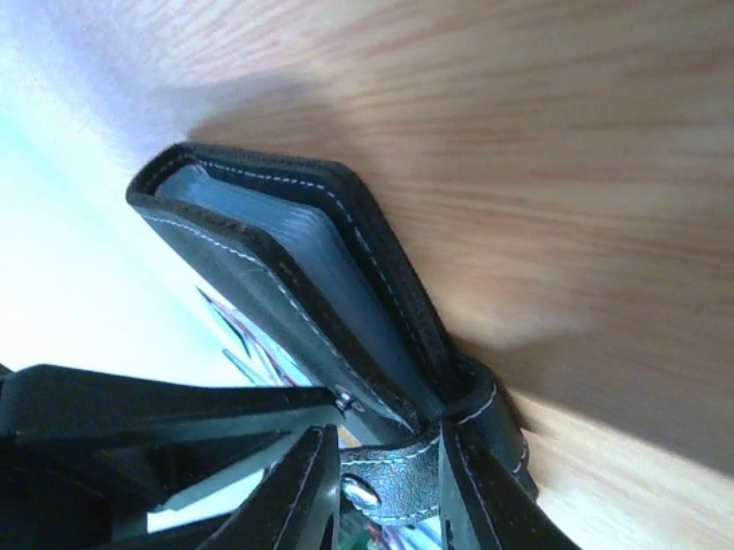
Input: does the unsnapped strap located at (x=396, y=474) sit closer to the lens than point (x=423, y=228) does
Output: no
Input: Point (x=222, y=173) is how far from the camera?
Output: Approximately 10.5cm.
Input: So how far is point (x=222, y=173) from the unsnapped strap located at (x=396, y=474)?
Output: approx 6.8cm
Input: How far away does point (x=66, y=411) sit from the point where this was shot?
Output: Maybe 12.6cm.
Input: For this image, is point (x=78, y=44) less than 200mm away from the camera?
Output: yes
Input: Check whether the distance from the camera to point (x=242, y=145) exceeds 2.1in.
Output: yes
